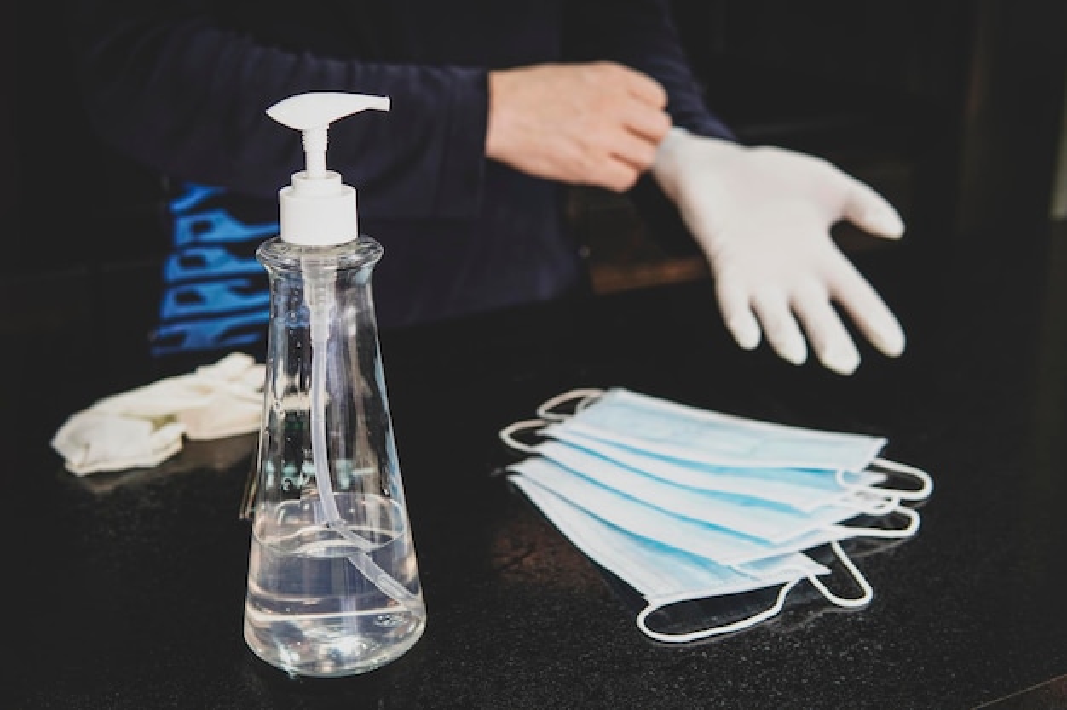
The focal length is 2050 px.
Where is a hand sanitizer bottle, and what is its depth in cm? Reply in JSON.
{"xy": [326, 440], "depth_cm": 76.3}
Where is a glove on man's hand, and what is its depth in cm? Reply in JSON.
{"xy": [781, 246], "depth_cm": 106.7}
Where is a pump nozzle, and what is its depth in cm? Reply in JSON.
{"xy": [316, 183], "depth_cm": 73.4}
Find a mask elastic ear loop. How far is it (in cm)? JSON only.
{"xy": [713, 629], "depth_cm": 79.7}
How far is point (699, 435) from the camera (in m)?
0.954
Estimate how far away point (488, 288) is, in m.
1.268
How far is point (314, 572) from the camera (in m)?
0.751
